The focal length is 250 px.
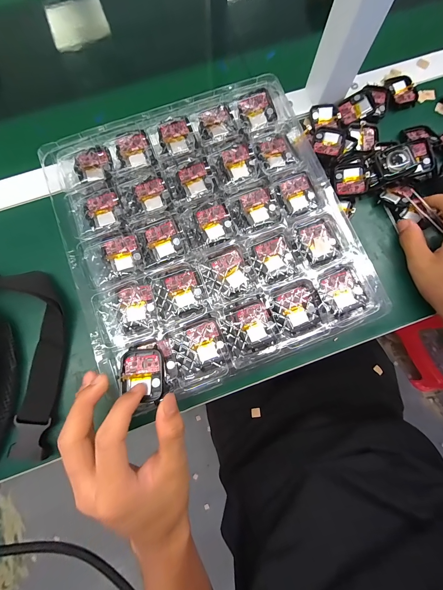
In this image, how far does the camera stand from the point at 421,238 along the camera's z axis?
0.927 ft

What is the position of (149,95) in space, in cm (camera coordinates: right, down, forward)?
(-26.6, -73.3, 90.7)

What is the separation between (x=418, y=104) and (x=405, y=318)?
30.6 centimetres

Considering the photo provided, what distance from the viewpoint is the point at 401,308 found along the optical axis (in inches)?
11.38

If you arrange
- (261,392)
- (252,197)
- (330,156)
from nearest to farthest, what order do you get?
(252,197), (330,156), (261,392)

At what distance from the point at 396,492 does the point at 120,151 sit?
499mm

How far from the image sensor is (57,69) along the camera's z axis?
2.779 feet

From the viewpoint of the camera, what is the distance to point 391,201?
0.303 m

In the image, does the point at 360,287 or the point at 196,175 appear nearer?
the point at 360,287

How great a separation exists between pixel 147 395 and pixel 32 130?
3.787 ft

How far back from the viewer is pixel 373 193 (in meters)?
0.313

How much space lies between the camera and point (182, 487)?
0.207 m

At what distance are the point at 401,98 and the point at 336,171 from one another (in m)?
0.156

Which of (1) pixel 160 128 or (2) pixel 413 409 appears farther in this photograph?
(2) pixel 413 409

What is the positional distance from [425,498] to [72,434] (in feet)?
1.229

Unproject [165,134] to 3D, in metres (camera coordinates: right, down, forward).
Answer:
(-0.062, -0.178, 0.276)

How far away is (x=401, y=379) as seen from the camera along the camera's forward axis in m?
0.998

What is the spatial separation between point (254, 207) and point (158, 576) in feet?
1.156

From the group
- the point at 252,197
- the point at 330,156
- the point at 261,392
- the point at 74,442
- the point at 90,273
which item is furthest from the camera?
the point at 261,392

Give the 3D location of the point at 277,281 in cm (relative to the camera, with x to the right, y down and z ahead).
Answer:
(5.3, -1.3, 23.7)

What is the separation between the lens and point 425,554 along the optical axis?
0.249 meters

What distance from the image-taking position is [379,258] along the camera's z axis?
303 millimetres
